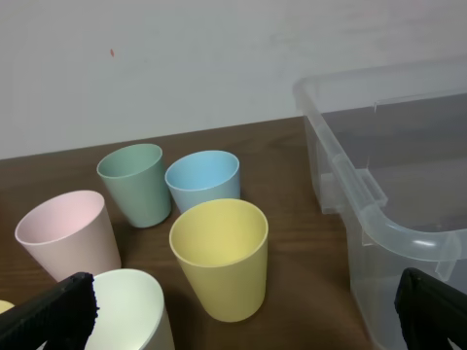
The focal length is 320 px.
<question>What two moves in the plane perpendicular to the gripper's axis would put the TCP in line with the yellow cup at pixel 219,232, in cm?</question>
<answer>left by 1.8 cm and down by 9.9 cm</answer>
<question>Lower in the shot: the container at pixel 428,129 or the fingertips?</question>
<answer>the fingertips</answer>
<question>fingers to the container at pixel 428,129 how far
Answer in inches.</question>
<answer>15.5 in</answer>
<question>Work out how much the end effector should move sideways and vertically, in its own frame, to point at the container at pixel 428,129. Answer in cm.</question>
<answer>right by 23.7 cm and down by 4.9 cm</answer>
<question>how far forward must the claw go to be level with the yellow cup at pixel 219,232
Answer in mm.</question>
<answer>162 mm</answer>
